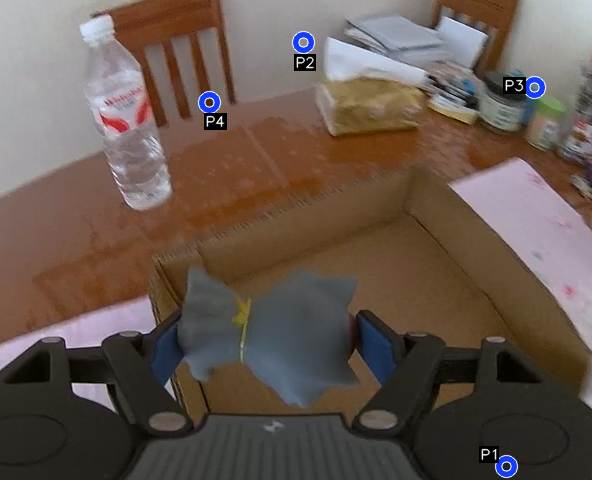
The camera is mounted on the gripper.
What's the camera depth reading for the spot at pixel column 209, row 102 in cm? 108
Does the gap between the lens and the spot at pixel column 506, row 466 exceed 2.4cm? yes
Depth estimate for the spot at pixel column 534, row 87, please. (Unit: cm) 43
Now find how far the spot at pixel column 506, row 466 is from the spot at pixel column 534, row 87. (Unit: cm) 59
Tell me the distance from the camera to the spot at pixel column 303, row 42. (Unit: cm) 114
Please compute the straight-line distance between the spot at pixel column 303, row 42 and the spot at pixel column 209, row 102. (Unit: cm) 41
